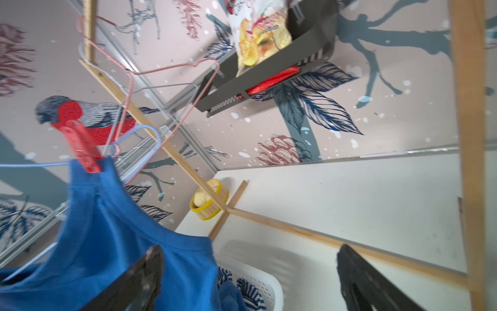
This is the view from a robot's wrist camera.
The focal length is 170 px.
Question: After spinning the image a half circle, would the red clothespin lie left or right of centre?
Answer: Right

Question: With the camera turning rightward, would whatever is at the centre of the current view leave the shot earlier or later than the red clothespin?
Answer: Later

